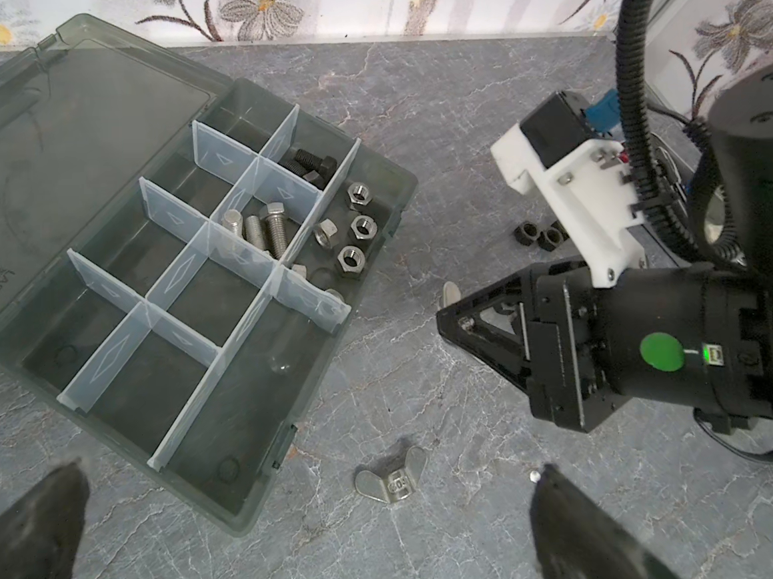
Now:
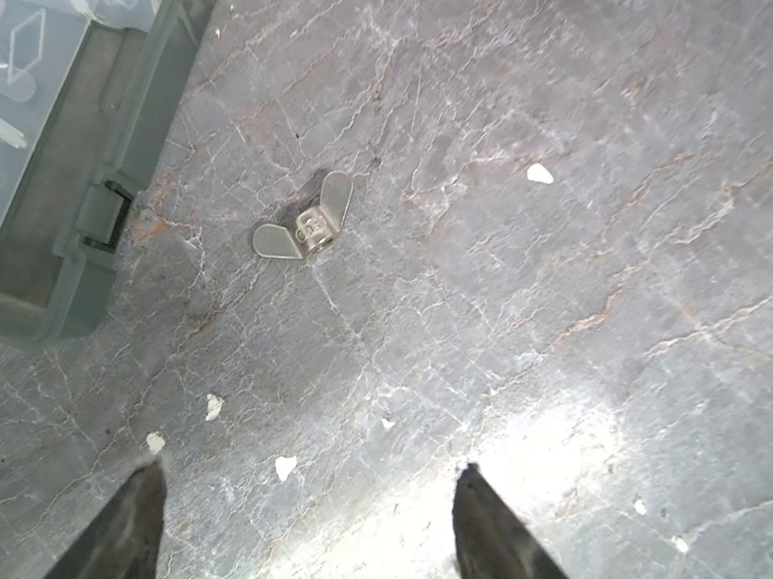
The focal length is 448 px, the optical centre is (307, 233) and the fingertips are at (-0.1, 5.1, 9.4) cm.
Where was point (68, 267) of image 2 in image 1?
[262, 481]
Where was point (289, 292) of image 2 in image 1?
[374, 526]
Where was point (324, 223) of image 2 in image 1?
[408, 482]
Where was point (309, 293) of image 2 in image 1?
[387, 530]
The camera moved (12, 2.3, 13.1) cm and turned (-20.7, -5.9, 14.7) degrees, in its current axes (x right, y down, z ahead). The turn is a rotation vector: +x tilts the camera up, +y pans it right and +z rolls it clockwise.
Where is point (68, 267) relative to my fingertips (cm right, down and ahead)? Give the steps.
Match in image 1: (262, 481)
Lens distortion: small
With the camera's turn undone = (262, 481) rotated by (20.7, 5.9, -14.7) degrees = (348, 297)
Disparity in x = 348 - 68 = 280 px
Pixels from centre = 348 - 307 = 41 px
Depth = (focal length × move right - pixels from centre × move ahead) / disparity = (448 × 12 - 41 × 13.1) / 280 = (5376 - 537.1) / 280 = 4838.9 / 280 = 17.3 cm
Right of the camera = (x - centre x) × depth / focal length = (68 - 307) × 17.3 / 448 = -9.2 cm
Down from the camera = (y - centre y) × depth / focal length = (267 - 233) × 17.3 / 448 = 1.3 cm
From the fingertips = (right, down, depth) - fingertips = (-9.2, 1.3, 17.3) - (-0.1, 5.1, 9.4) = (-9.1, -3.8, 7.9) cm
Between the fingers? no
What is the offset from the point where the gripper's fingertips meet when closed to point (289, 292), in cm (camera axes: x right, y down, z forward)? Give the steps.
Match in image 1: (374, 526)
Lens distortion: small
With the camera's turn undone = (374, 526) rotated by (20.7, 5.9, -14.7) degrees = (455, 310)
Disparity in x = 455 - 289 = 166 px
Pixels from centre = 455 - 307 = 148 px
Depth = (focal length × move right - pixels from centre × move ahead) / disparity = (448 × 12 - 148 × 13.1) / 166 = (5376 - 1938.8) / 166 = 3437.2 / 166 = 20.7 cm
Right of the camera = (x - centre x) × depth / focal length = (289 - 307) × 20.7 / 448 = -0.8 cm
Down from the camera = (y - centre y) × depth / focal length = (292 - 233) × 20.7 / 448 = 2.7 cm
From the fingertips = (right, down, depth) - fingertips = (-0.8, 2.7, 20.7) - (-0.1, 5.1, 9.4) = (-0.7, -2.4, 11.3) cm
Between the fingers? no
